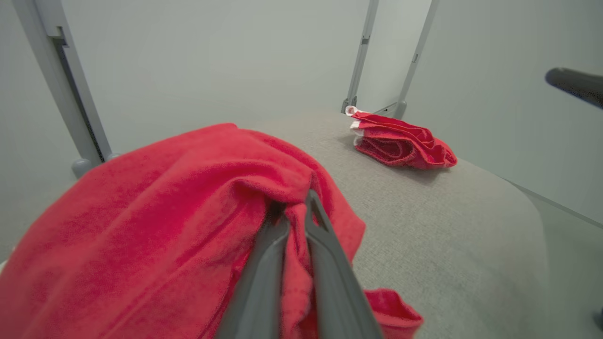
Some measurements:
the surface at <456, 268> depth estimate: 0.241 m
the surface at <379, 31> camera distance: 1.000 m
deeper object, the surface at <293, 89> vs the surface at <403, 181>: the surface at <293, 89>
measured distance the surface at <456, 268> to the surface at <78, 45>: 0.695 m
